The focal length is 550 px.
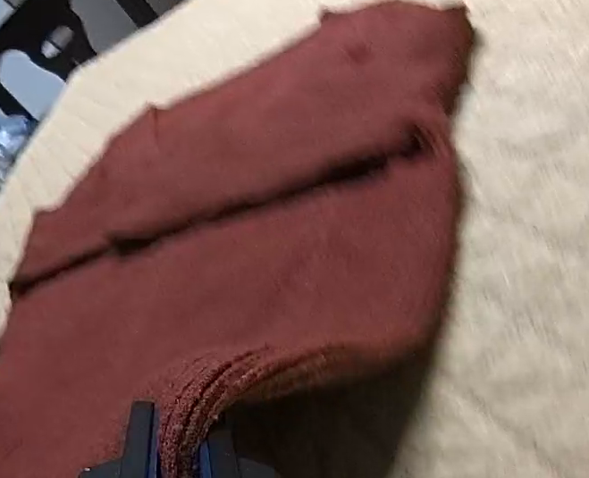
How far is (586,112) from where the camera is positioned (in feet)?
0.62

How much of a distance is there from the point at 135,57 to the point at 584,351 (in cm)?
61.3

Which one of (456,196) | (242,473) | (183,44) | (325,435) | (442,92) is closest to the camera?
(242,473)

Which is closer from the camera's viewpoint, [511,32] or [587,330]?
[587,330]

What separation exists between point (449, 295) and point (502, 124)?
0.08 m

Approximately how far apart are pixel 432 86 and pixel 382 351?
0.413 feet

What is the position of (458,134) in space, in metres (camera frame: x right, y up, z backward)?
(0.070, 0.044, -0.222)

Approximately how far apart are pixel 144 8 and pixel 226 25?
1.375 feet

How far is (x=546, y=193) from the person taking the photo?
17.8 cm

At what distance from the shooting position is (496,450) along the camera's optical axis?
0.13m

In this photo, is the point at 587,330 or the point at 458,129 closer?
the point at 587,330

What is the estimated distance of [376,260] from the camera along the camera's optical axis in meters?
0.18

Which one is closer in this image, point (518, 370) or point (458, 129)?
point (518, 370)

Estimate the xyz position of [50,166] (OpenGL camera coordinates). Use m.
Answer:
(-0.253, 0.080, -0.537)

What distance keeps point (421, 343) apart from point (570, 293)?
49mm

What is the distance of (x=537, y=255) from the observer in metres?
0.17

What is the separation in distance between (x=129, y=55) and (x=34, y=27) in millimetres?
379

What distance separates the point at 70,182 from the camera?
18.28 inches

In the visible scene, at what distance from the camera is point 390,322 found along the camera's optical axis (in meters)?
0.17

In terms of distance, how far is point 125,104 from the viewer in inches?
20.35

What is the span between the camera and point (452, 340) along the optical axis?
165mm

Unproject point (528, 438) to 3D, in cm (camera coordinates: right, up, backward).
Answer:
(6.5, -5.0, -13.1)

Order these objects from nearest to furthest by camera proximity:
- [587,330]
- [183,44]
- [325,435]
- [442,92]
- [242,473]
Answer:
[242,473] → [587,330] → [325,435] → [442,92] → [183,44]
